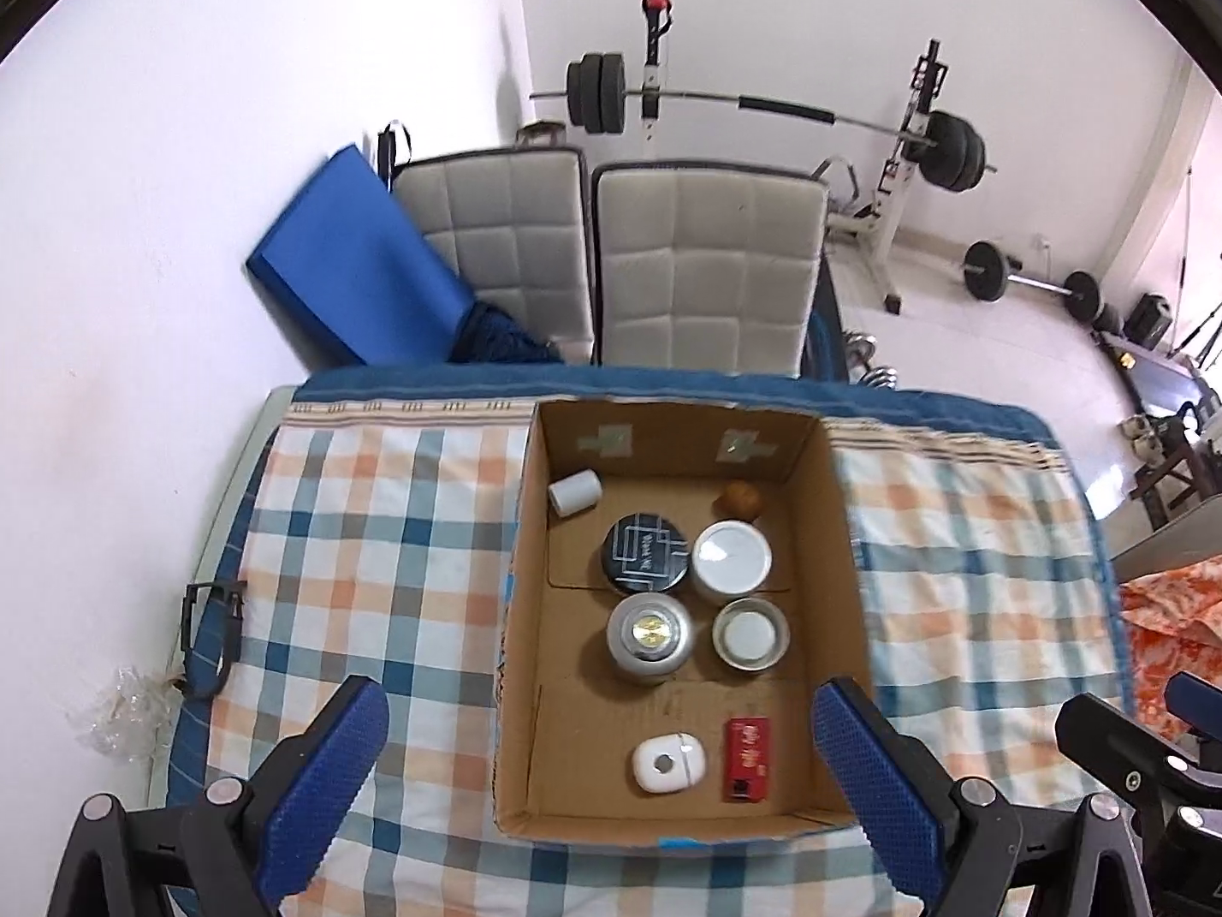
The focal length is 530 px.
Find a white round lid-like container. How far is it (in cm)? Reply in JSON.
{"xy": [729, 560], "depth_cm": 44.7}
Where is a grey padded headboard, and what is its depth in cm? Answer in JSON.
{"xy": [705, 251], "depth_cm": 81.5}
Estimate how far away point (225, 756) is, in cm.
40.8
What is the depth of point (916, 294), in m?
1.807
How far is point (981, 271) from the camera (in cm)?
172.2
